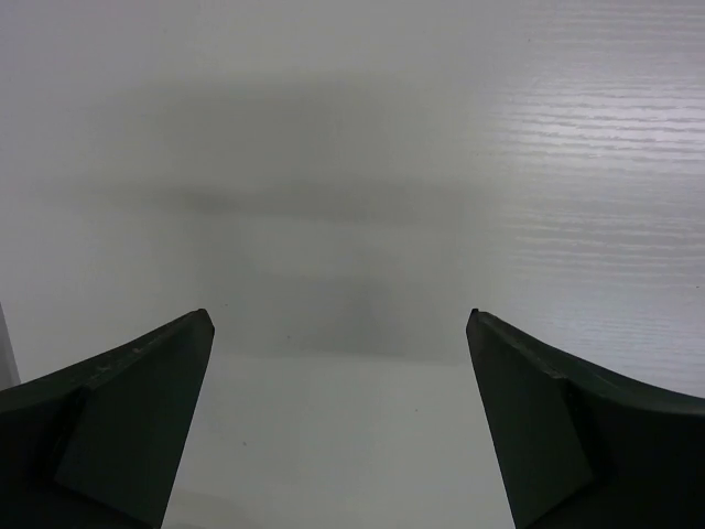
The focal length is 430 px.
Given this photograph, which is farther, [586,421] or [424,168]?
[424,168]

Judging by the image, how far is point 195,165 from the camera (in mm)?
231

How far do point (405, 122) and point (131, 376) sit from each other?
159 millimetres

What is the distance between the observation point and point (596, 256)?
202mm

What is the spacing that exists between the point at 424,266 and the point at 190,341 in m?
0.127

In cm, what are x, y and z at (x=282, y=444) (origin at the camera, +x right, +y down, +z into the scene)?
(-4.7, 11.4, 27.4)

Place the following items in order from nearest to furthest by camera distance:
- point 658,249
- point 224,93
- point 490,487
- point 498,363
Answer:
point 498,363
point 658,249
point 224,93
point 490,487

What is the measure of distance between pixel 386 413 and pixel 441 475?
5.1cm

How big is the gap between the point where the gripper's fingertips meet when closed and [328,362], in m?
0.107

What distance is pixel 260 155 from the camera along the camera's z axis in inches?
8.73

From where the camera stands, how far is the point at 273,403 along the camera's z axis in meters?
0.266

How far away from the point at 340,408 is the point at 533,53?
0.209 meters

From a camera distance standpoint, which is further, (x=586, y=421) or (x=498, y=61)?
(x=498, y=61)

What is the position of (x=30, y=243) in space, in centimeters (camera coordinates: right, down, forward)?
(-20.6, -1.4, 26.9)

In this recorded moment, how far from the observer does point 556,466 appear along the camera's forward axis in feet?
0.273

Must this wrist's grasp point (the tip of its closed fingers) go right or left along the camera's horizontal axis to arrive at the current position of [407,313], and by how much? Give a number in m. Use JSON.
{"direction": "right", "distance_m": 0.034}

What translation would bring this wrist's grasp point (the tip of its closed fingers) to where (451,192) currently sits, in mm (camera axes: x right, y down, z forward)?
(52, -54, 58)

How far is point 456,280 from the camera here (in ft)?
0.720

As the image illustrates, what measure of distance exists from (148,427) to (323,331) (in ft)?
0.471

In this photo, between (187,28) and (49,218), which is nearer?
(187,28)

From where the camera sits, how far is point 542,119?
19.1cm

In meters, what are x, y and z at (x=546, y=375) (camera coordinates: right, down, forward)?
(0.039, 0.022, 0.087)

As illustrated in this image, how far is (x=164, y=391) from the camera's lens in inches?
4.41

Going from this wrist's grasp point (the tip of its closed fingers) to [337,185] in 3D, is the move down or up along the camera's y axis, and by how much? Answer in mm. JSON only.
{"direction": "up", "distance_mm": 59}

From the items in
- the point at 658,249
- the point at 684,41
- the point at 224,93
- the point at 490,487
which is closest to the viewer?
the point at 684,41

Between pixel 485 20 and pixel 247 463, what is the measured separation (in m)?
0.287

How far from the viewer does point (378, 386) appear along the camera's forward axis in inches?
9.71
